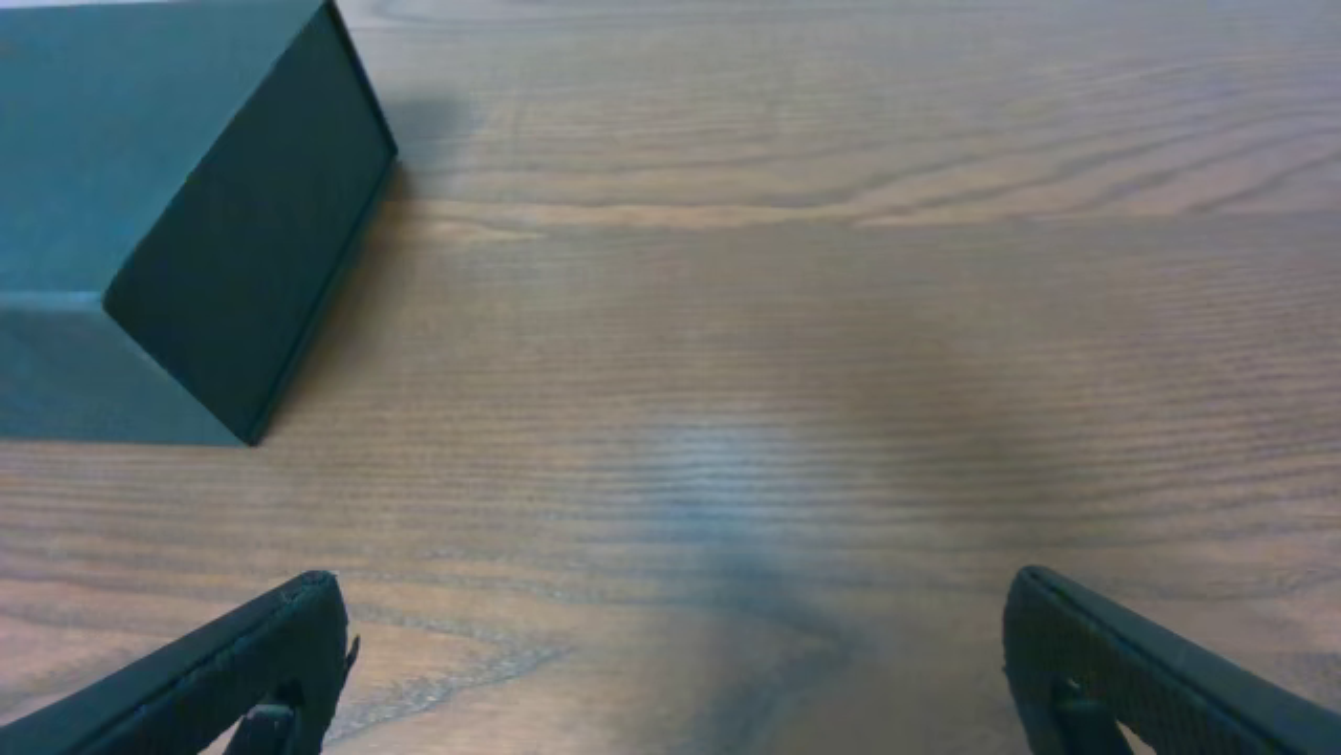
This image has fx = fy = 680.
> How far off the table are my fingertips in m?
0.111 m
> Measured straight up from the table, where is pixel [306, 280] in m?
0.017 m
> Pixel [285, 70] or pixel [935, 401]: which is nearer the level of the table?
Pixel [935, 401]
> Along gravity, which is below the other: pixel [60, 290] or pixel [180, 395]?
Pixel [180, 395]
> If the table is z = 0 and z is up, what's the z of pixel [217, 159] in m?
0.078 m
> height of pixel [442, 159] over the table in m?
0.000 m
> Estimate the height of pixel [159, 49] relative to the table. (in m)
0.083 m
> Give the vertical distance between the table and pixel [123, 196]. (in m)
0.082 m
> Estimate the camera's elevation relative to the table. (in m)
0.208 m
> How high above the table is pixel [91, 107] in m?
0.083 m
